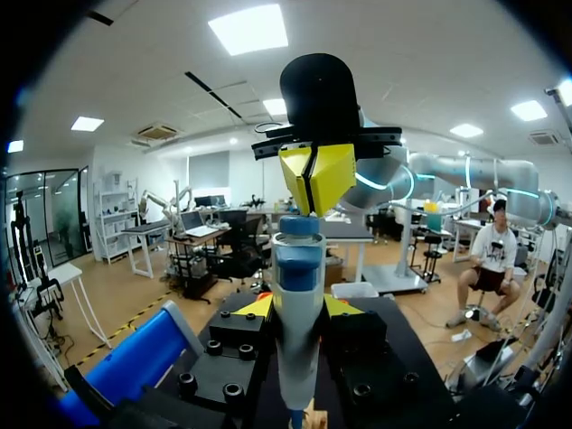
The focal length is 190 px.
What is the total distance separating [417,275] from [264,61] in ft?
10.59

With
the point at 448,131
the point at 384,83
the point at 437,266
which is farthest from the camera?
the point at 448,131

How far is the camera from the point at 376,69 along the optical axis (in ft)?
5.00

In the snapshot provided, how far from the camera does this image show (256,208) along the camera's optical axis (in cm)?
468.3

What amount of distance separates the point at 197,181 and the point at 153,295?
4.54 m

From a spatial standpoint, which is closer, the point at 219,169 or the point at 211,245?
the point at 211,245

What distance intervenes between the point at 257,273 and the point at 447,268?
10.287 ft

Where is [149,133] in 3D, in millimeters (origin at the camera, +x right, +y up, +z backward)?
(-2819, 1701, -2951)

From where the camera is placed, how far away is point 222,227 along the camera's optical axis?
2.35m

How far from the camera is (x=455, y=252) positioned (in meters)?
2.48

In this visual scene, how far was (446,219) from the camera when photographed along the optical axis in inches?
119.11

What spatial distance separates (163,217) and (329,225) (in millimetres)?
4704

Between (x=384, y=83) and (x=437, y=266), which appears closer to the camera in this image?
(x=384, y=83)

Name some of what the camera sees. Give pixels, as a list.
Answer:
- pipette (298, 268)

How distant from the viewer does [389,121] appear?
3042 mm

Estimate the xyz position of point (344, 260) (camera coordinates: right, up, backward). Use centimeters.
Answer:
(92.1, -72.2, -286.0)

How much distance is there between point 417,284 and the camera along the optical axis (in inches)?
73.36

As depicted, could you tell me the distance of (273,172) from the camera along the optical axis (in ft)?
17.36
